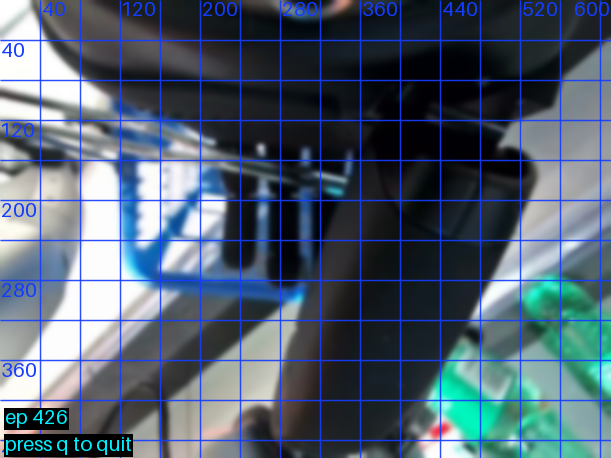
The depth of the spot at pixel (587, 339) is 0.340 metres.
